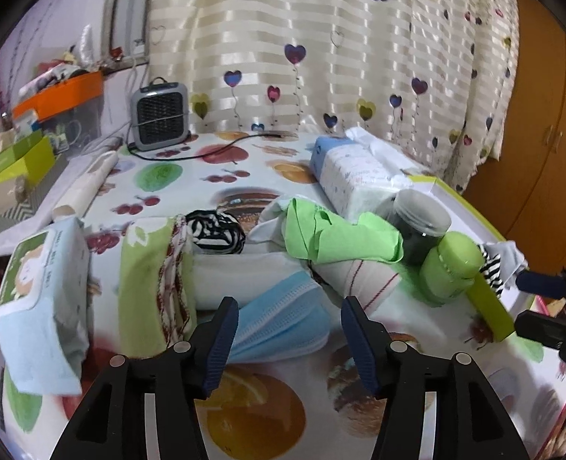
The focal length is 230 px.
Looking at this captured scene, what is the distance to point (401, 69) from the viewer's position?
52.5cm

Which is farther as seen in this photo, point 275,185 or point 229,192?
point 275,185

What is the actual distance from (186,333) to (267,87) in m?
0.61

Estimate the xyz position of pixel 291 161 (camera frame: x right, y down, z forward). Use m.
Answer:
(0.015, -0.120, 0.392)

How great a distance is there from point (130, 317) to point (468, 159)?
1.18m

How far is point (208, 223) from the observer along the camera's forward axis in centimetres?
20.9

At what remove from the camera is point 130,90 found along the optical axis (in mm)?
463

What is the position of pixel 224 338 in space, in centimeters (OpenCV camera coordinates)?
(-2.5, 4.6, 8.8)

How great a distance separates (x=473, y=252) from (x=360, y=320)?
0.17m

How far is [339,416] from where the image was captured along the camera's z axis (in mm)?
115

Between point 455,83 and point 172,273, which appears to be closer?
point 172,273

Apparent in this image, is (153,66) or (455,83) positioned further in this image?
(455,83)

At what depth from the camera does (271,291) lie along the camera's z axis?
0.486 ft

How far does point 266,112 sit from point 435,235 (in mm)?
544

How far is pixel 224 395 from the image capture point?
0.12m

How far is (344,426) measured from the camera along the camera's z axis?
0.11m

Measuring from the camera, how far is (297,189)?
1.048 ft
